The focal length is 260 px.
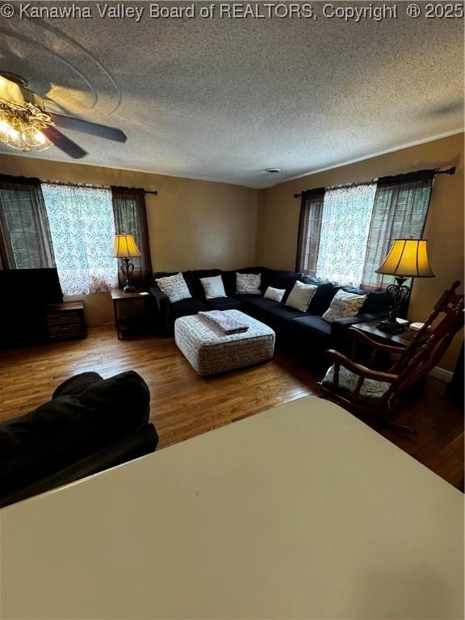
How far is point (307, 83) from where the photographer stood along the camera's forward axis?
1649 mm

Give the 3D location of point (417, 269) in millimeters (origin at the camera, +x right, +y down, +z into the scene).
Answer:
(1563, -344, 2180)

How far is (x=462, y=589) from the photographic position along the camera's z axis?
1.39ft

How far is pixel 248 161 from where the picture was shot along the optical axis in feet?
10.8

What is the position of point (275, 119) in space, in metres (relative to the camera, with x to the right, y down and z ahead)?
(0.36, -1.57, 2.13)

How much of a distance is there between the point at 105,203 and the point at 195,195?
143 cm

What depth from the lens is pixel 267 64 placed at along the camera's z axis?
1.47 metres

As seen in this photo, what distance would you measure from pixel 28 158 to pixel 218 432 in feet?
13.6

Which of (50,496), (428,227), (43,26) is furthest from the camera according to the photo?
(428,227)

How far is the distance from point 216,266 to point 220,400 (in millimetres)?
3040

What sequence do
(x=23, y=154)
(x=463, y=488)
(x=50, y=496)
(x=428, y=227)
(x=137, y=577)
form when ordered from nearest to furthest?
1. (x=137, y=577)
2. (x=50, y=496)
3. (x=463, y=488)
4. (x=428, y=227)
5. (x=23, y=154)

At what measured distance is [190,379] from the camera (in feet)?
8.75

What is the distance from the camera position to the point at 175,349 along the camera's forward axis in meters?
3.35

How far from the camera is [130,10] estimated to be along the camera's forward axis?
115cm

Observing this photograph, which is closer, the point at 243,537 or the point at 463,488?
the point at 243,537

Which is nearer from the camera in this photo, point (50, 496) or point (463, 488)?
point (50, 496)

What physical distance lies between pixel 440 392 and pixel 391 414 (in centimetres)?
101

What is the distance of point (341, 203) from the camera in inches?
135

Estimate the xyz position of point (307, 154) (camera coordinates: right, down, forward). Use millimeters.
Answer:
(880, -1811, 3012)

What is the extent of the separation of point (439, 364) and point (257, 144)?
117 inches

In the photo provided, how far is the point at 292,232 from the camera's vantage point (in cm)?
432

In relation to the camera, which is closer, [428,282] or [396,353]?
[396,353]

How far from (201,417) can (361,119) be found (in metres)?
2.79
